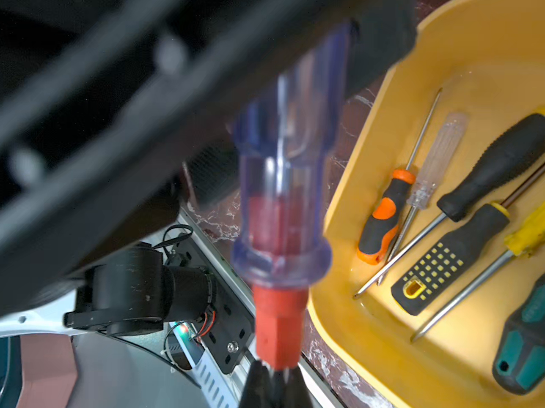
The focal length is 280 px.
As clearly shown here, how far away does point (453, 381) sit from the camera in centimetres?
19.1

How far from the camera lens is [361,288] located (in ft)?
0.81

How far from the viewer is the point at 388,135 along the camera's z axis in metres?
0.23

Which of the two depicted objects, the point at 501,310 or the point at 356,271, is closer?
the point at 501,310

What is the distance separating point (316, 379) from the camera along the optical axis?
26.9 centimetres

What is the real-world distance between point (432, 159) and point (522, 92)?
0.240ft

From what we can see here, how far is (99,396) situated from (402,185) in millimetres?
600

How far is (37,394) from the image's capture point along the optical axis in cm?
51.6

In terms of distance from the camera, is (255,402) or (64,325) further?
(64,325)

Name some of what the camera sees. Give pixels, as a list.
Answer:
- screwdriver (284,212)

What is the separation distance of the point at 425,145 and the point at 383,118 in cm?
5.4

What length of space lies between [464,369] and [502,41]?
21.9 centimetres

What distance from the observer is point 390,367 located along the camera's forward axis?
18.9 centimetres

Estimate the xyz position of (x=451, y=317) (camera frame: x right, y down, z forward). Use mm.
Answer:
(134, 80, 207)

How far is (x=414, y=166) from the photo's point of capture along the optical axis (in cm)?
24.5

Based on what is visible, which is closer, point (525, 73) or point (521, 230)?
point (521, 230)

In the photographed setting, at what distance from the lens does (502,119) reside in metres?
0.21

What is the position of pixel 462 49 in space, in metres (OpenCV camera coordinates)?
(0.146, -0.110, 0.219)
